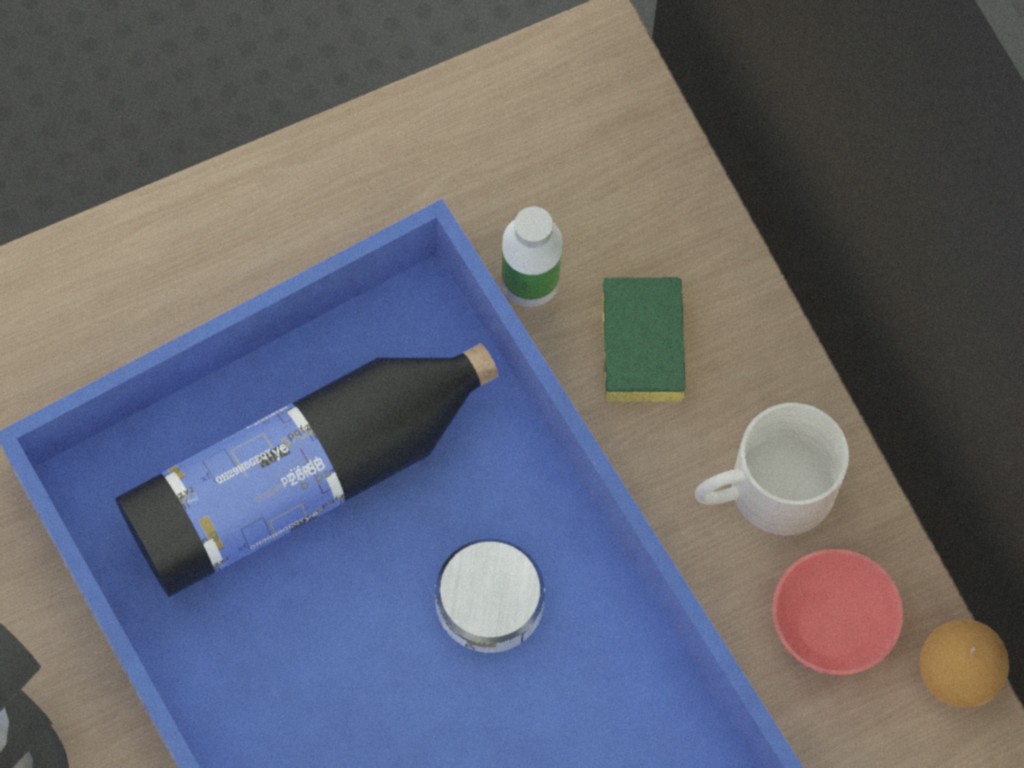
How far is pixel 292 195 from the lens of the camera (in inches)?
90.02

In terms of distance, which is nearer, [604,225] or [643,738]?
[643,738]

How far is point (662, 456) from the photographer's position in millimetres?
2209

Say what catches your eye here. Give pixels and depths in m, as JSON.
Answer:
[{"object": "bowl", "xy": [837, 612], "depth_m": 2.160}]

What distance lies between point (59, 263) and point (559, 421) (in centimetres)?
44.2

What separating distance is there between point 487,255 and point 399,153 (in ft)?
0.390

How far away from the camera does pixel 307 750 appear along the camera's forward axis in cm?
211.5

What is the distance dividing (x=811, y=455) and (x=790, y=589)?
0.120m

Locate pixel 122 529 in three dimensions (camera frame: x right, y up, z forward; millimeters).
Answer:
(-309, -115, 2176)

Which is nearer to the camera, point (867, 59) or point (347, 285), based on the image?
point (867, 59)

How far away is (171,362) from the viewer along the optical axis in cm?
216.2

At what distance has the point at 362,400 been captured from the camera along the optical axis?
2125 mm

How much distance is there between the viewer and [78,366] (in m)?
2.229

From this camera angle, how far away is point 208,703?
2.127 metres

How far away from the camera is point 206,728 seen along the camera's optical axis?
2.120m

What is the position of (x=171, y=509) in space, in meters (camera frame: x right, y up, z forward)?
(-0.259, -0.096, 2.091)

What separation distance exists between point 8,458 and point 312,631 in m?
0.273

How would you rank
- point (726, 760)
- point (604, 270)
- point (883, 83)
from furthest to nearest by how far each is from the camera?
point (604, 270) → point (726, 760) → point (883, 83)
